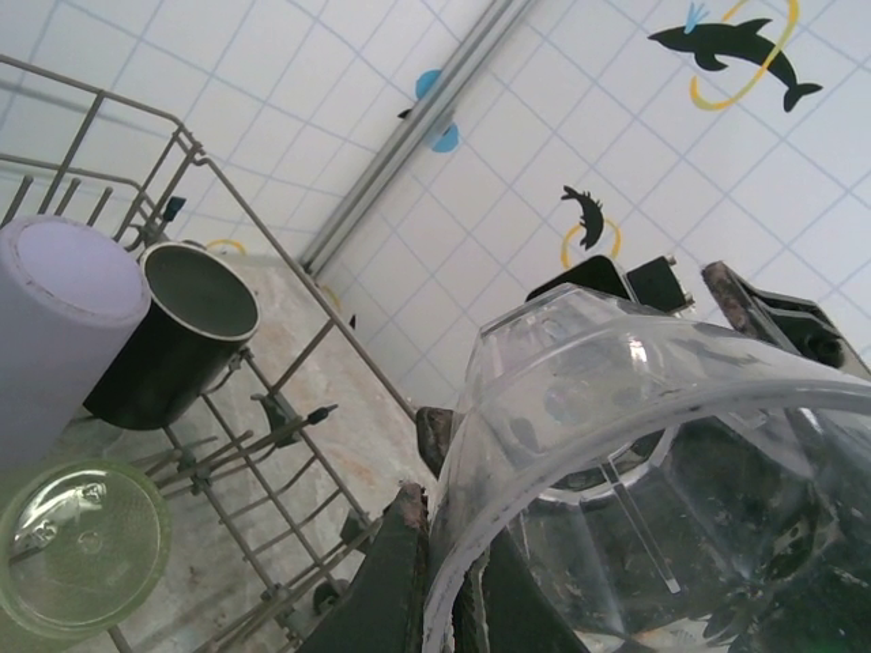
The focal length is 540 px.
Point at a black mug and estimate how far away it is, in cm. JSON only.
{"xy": [204, 313], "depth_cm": 31.1}
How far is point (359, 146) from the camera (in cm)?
71.7
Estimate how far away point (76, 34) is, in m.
0.40
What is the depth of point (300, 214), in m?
0.74
